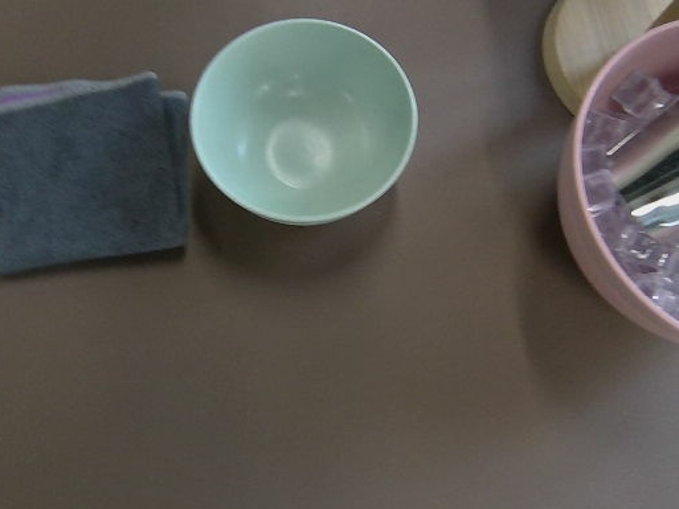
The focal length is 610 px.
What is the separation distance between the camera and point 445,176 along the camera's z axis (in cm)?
40.8

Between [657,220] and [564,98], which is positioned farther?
[564,98]

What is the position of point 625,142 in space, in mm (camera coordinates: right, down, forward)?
(175, -69, 372)

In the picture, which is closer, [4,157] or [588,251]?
[588,251]

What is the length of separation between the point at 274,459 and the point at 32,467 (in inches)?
5.22

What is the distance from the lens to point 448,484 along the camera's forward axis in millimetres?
368

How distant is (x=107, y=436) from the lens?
35.1cm

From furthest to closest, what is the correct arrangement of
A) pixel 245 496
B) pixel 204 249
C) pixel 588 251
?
pixel 204 249 → pixel 245 496 → pixel 588 251

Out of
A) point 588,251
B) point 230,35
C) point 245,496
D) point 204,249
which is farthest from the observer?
point 230,35

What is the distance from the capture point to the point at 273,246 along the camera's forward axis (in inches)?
15.13

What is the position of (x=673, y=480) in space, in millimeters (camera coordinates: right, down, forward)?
(209, 142, 386)

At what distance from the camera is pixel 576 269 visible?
16.00 inches

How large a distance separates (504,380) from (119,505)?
0.236m

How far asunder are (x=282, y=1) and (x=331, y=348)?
0.240m

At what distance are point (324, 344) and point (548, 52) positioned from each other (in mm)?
261

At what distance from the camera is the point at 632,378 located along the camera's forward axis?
39.5cm

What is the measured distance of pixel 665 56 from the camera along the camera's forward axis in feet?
1.171

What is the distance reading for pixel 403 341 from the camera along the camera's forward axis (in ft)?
1.252

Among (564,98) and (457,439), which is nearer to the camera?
(457,439)

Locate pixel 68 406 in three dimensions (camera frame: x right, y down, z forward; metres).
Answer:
(-0.154, 0.086, 0.352)

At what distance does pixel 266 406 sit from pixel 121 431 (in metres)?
0.083

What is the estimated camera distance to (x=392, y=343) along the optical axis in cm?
38.1

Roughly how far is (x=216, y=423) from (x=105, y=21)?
27.0cm
